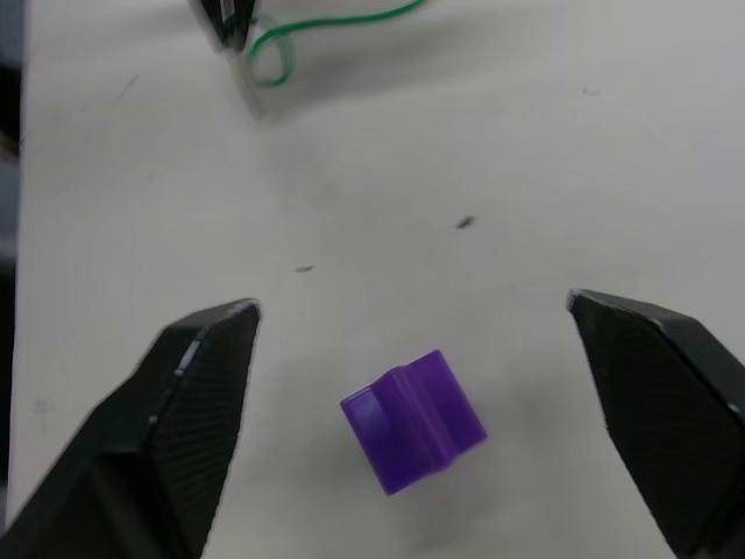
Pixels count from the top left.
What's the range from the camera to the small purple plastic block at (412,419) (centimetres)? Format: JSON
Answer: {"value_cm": 11.1}
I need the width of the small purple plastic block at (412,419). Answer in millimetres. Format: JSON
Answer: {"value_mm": 28}
